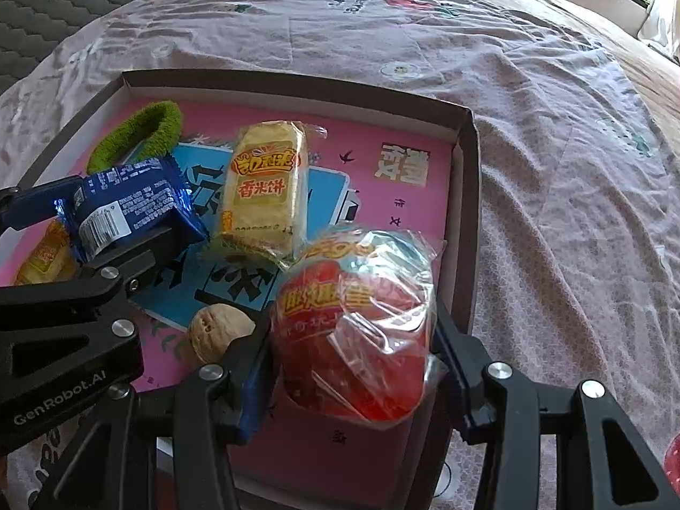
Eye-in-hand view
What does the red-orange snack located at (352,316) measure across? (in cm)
4.5
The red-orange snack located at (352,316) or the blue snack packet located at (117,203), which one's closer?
red-orange snack
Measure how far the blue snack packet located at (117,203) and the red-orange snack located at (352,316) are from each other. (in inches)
4.9
